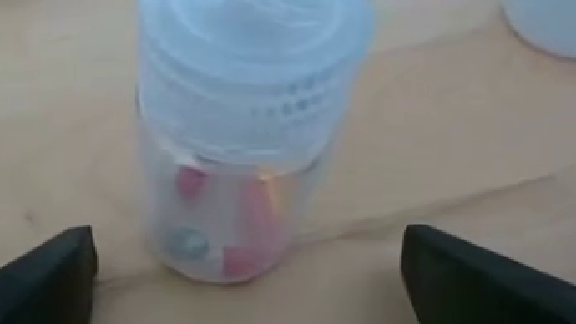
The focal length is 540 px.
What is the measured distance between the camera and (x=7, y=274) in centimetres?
7.6

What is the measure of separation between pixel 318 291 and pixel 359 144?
0.138 feet

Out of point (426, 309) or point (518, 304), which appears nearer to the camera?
point (518, 304)

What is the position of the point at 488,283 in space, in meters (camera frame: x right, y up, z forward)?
(0.029, -0.018, 0.086)

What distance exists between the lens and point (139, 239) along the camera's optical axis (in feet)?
0.373

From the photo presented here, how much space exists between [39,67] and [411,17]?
0.369ft

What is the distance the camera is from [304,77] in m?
0.070

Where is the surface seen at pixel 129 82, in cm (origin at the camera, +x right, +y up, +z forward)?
(-4.2, 2.1, 13.9)

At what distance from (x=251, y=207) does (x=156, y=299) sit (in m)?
0.034

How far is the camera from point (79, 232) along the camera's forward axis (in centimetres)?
9.6

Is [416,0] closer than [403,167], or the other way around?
[403,167]

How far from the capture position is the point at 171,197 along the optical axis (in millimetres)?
90

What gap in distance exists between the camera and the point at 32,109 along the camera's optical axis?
0.128 m

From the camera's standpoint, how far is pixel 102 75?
0.138m

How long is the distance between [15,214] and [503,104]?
0.426 ft

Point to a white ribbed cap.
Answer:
[237, 109]

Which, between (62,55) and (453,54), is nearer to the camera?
(62,55)

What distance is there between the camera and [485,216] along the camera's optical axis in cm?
13.5
